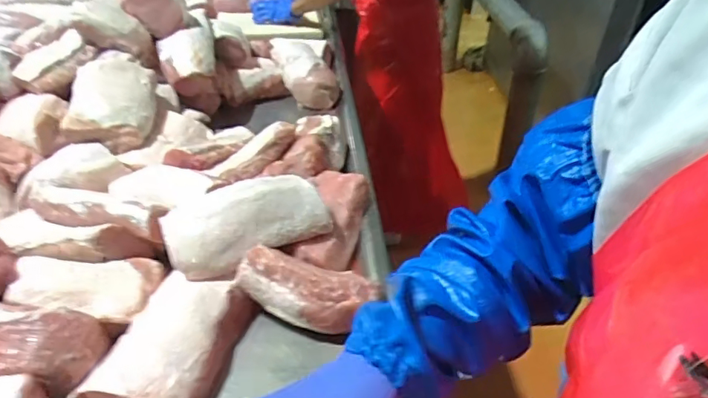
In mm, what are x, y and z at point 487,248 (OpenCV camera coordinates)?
(93, 34, 358)

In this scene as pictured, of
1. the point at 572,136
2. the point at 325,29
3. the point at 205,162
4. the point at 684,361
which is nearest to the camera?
the point at 684,361

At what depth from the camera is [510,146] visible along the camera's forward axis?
1.758 meters

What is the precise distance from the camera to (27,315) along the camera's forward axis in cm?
58.1

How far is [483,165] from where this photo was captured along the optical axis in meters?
2.385

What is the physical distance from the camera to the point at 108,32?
95.1 cm

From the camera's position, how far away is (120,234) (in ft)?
2.221

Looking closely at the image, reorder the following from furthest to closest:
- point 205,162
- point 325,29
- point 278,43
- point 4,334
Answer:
1. point 325,29
2. point 278,43
3. point 205,162
4. point 4,334

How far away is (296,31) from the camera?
1.434 metres

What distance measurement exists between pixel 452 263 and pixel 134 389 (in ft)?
1.250

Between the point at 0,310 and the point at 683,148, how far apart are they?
26.52 inches

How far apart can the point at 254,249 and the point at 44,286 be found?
0.805 ft

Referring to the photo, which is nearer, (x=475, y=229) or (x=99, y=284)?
(x=475, y=229)

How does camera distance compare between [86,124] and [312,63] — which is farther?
[312,63]

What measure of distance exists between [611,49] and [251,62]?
44.86 inches

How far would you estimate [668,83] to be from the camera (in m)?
0.235

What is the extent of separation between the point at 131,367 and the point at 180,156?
338mm

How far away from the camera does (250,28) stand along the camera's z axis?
1476mm

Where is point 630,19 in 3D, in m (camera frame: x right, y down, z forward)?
(0.868, -0.564, 1.605)

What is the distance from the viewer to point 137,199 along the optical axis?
0.719 metres

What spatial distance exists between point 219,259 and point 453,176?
52.55 inches

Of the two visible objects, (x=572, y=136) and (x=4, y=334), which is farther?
(x=4, y=334)

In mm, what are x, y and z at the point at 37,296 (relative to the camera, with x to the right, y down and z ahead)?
(-367, 113, 604)
